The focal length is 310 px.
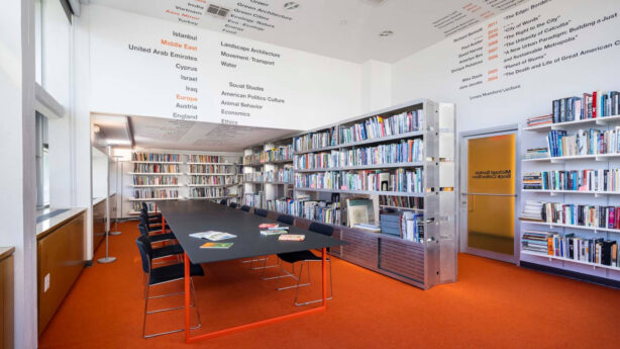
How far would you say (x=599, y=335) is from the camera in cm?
269

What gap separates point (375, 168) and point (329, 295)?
222 centimetres

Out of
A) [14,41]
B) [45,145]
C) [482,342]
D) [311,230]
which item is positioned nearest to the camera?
[14,41]

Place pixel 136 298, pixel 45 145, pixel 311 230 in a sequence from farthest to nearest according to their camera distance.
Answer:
pixel 45 145 → pixel 311 230 → pixel 136 298

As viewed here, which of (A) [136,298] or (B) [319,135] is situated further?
(B) [319,135]

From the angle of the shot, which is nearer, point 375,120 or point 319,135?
point 375,120

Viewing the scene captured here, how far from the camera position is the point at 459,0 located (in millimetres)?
4621

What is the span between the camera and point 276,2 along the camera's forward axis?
15.2 feet

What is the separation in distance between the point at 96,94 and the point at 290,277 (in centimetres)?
397

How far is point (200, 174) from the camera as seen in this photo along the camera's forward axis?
35.2ft

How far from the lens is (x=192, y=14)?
16.1 feet

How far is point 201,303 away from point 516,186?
4909 mm

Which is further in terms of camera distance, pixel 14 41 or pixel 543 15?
pixel 543 15

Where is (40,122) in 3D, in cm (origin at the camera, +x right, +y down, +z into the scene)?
(-422, -81, 483)

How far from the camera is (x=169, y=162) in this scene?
34.2 feet

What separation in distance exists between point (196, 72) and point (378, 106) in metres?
3.82

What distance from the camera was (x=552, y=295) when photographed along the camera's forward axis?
3.62 metres

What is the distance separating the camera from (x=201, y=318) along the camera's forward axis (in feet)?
9.84

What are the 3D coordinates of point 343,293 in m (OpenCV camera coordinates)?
(0.40, 1.41, 3.65)

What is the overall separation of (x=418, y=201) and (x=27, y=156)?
4237 millimetres

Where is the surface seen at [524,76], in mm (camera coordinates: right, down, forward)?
(3335, -1522, 4785)

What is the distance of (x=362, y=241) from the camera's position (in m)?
4.79

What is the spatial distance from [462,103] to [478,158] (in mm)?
1038
